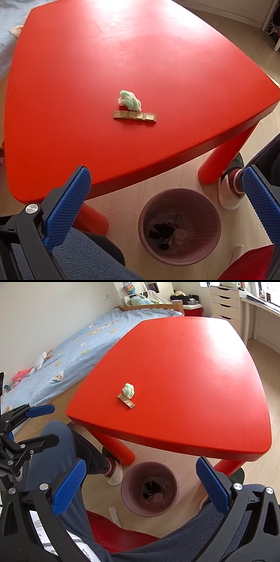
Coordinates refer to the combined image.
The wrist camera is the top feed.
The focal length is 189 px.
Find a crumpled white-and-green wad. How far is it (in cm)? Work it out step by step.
Pixel: (129, 99)
Edges: (119, 97), (141, 104)
Apparent size = sqrt((141 - 119)^2 + (104 - 97)^2) = 23 px
True size: about 3.2 cm
Distance = focal length * true size / apparent size = 189 * 3.2 / 23 = 26.3 cm
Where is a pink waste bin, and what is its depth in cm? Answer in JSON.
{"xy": [179, 224], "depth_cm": 56.9}
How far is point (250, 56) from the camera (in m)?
1.42
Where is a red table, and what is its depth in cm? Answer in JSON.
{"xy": [133, 38], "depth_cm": 39.5}
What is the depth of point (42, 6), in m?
0.51
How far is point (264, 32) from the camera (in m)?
1.88
